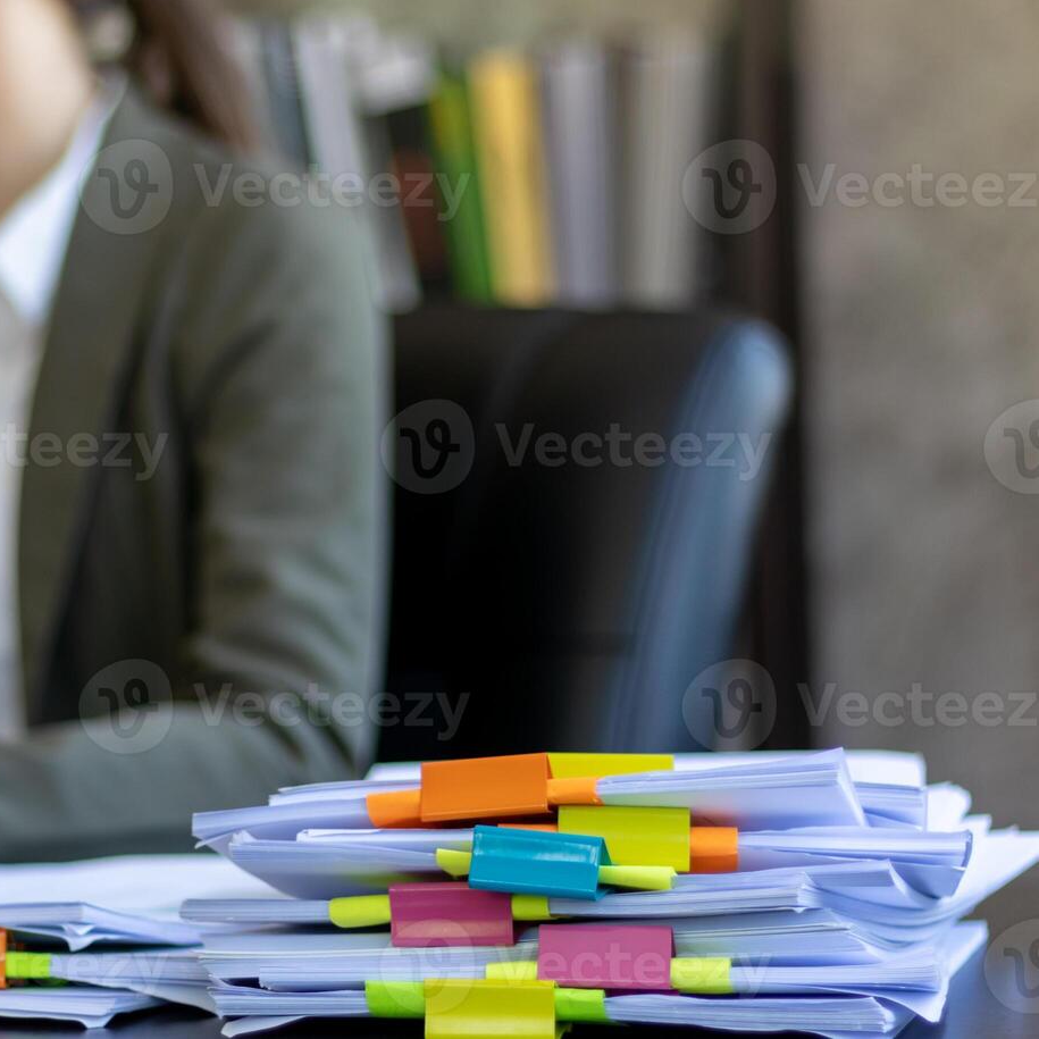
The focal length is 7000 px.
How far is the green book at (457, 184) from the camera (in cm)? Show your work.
Edge pixels: (443, 65), (472, 301)
Physical size ~ 15.6 cm
Size in the image = sqrt((472 - 443)**2 + (301 - 65)**2) = 238 px
Depth = focal length * physical size / size in the image = 7000 * 15.6 / 238 = 458.8 cm
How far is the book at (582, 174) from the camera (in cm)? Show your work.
Edge pixels: (574, 43), (592, 305)
Physical size ~ 17.0 cm
Size in the image = sqrt((592 - 574)**2 + (305 - 43)**2) = 263 px
Depth = focal length * physical size / size in the image = 7000 * 17.0 / 263 = 452.5 cm
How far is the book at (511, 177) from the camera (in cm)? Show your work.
Edge pixels: (498, 49), (527, 304)
Physical size ~ 16.7 cm
Size in the image = sqrt((527 - 498)**2 + (304 - 49)**2) = 257 px
Depth = focal length * physical size / size in the image = 7000 * 16.7 / 257 = 454.9 cm
